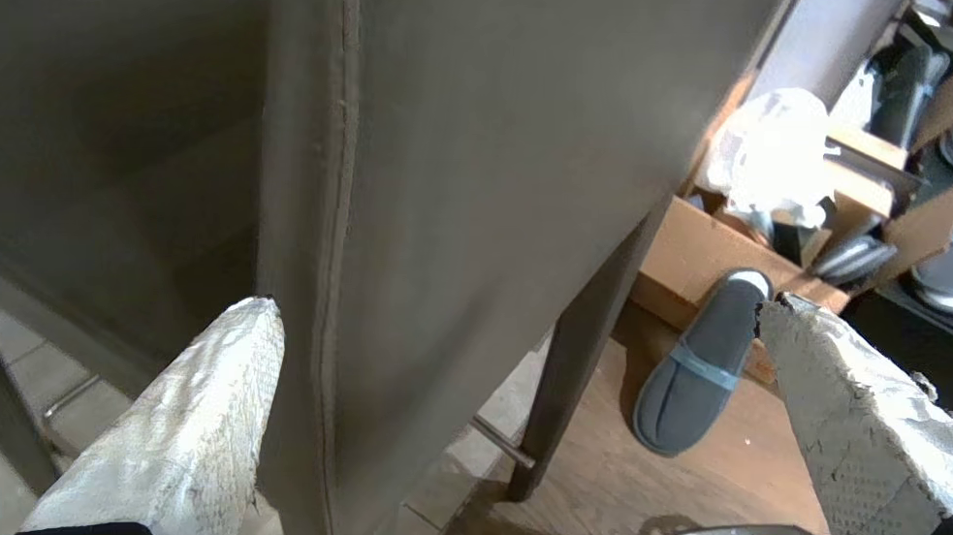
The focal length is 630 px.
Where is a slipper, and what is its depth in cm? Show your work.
Location: (688, 387)
Endpoints: (647, 447), (767, 279)
Span in the image = sqrt((767 - 647)^2 + (447 - 279)^2) = 206 px
Real span: about 28.9 cm
Distance from the camera = focal length * real span / span in the image = 630 * 28.9 / 206 = 88.4 cm
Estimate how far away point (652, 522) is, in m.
0.884
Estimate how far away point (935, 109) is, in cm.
111.8
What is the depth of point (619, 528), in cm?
86.7
